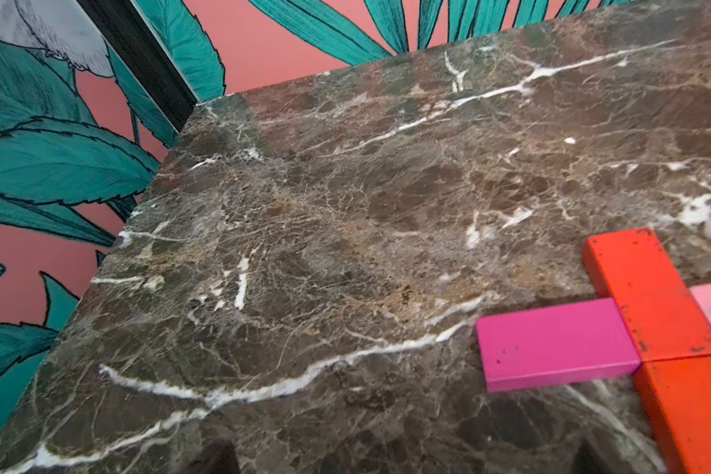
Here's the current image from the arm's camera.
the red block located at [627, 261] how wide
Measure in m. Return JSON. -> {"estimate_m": 0.032}
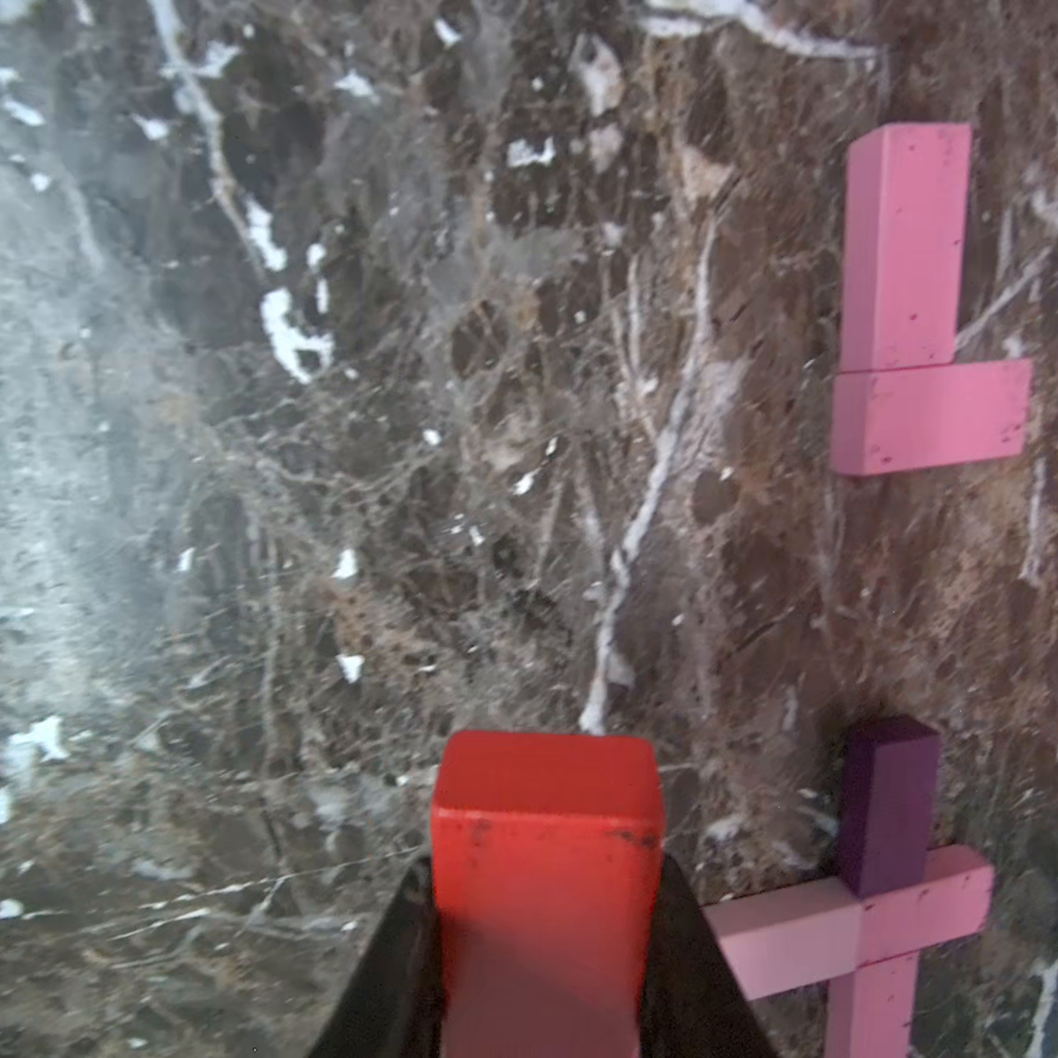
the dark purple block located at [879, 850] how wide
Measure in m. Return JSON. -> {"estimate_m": 0.033}
